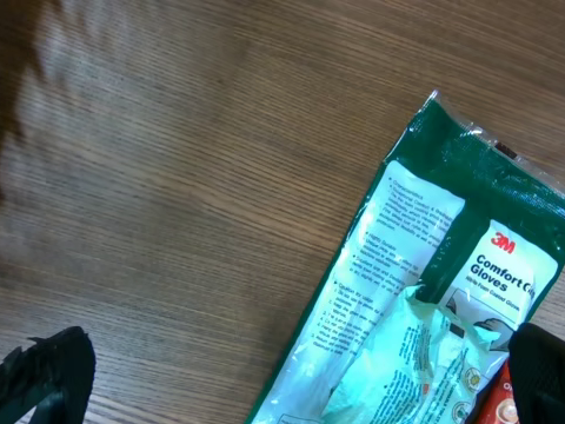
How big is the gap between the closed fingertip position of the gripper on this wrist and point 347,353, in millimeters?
134

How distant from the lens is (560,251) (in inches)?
9.10

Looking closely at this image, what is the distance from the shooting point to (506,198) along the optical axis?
0.734 ft

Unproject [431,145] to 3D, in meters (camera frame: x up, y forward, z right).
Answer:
(0.039, 0.220, 0.088)

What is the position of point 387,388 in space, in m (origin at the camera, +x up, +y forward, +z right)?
(-0.092, 0.196, 0.055)

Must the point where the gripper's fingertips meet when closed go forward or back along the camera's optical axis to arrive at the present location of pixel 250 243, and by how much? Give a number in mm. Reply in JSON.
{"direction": "forward", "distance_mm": 134}

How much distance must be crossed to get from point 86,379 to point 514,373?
9.8 centimetres

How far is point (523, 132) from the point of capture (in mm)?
237

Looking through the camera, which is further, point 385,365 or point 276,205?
point 276,205

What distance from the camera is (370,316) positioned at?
217 mm

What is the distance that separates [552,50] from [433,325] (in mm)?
196

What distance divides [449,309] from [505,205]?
2.85 inches

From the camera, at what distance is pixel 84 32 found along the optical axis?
0.723 feet

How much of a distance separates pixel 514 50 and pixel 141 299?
0.279 m

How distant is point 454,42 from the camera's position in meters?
0.232

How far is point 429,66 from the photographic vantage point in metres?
0.232

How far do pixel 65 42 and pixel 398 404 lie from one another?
0.876 ft

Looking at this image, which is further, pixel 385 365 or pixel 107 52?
pixel 107 52

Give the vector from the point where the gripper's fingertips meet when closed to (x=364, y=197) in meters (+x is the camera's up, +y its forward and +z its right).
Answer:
(0.043, 0.127, 0.042)

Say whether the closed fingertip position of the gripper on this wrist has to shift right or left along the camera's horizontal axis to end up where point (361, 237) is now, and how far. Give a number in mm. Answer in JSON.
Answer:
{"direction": "right", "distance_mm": 40}

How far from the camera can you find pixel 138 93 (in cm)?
22.3

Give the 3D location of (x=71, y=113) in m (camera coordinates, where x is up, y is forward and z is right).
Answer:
(0.055, 0.222, -0.118)

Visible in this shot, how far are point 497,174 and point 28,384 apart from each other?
23.9 centimetres

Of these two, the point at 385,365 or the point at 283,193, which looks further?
the point at 283,193

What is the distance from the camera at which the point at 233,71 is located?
0.225 meters
